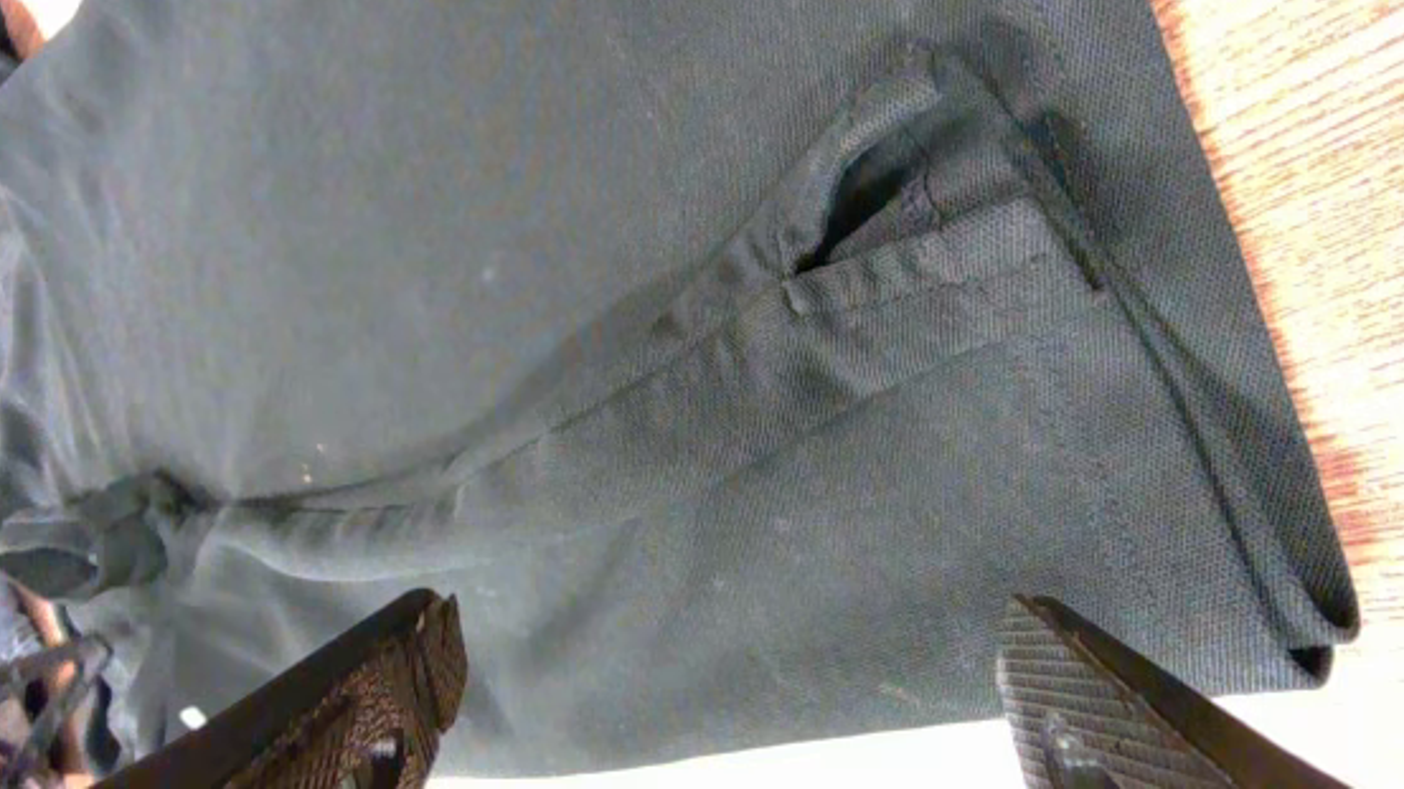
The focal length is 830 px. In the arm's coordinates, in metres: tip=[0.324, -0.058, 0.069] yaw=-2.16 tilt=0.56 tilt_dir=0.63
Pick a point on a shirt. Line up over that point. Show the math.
Shirt: at (585, 232)
Spot straight below the gripper: (941, 423)
Gap right in the picture ~ -0.090 m
Gap up in the picture ~ 0.031 m
Picture right, in the arm's axes = (cos(yaw), sin(yaw)) = (cos(-2.16), sin(-2.16)) = (-0.556, -0.831)
Picture up, in the arm's axes = (-sin(yaw), cos(yaw)) = (0.831, -0.556)
Move = gap right * picture right + gap up * picture up = -0.090 * (-0.556, -0.831) + 0.031 * (0.831, -0.556) = (0.076, 0.058) m
Target = tip + move = (0.324, -0.058) + (0.076, 0.058) = (0.400, 0.000) m
Distance to move = sqrt(0.076**2 + 0.058**2) = 0.096 m
Already lined up (within 0.02 m)? 0.096 >= 0.02, so no
